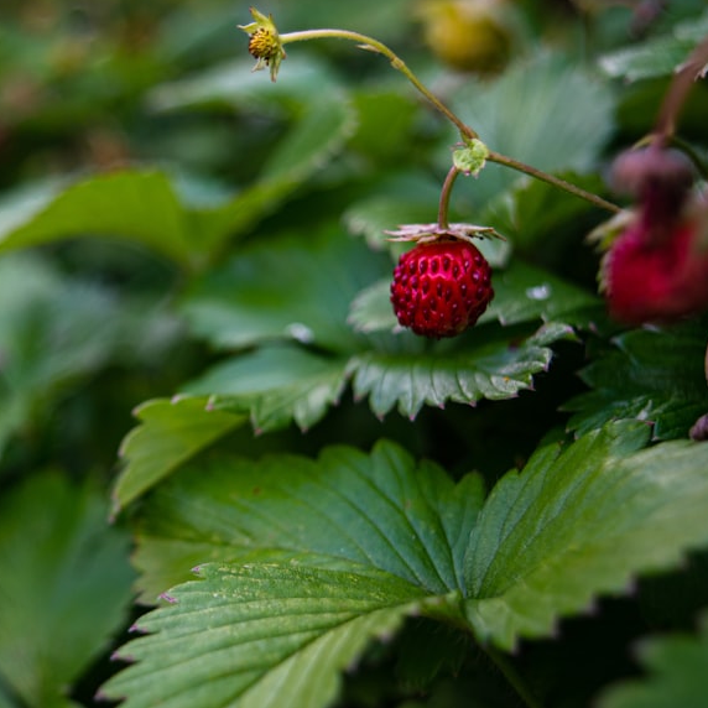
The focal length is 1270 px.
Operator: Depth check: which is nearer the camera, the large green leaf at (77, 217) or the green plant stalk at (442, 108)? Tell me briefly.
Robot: Going with the green plant stalk.
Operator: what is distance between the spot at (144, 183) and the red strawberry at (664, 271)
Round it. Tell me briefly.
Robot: Straight line: 0.09 m.
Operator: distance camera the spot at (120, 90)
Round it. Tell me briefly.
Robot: Somewhere near 0.27 m.
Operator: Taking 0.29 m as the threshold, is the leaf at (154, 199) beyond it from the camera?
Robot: no
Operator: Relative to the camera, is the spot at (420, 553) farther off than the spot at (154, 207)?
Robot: no
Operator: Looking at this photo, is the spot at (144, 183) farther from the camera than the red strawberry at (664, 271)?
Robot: yes
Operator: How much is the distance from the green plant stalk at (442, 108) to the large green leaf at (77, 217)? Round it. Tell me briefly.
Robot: Roughly 0.07 m in a straight line.
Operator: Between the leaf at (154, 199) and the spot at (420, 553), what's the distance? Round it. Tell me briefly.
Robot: Approximately 0.07 m.
